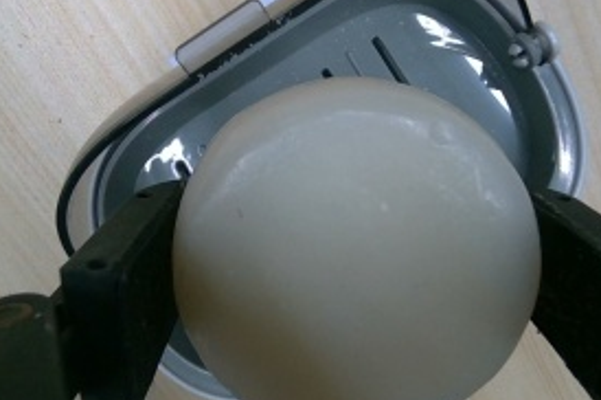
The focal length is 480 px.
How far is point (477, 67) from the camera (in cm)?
14.1
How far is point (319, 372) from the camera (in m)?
0.081
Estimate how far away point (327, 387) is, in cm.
8.1
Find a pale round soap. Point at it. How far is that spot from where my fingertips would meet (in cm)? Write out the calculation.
Where the fingertips would meet: pixel (341, 210), depth ≈ 11.2 cm
Pale round soap: pixel (358, 247), depth ≈ 7.5 cm
Forward = object depth - fingertip depth = 7.5 - 11.2 = -3.7 cm
Right of the fingertips ≈ 0.0 cm
Down from the fingertips ≈ 0.4 cm
Straight-line distance = sqrt(forward^2 + right^2 + down^2) = sqrt((-3.7)^2 + 0.0^2 + 0.4^2) = 3.7 cm
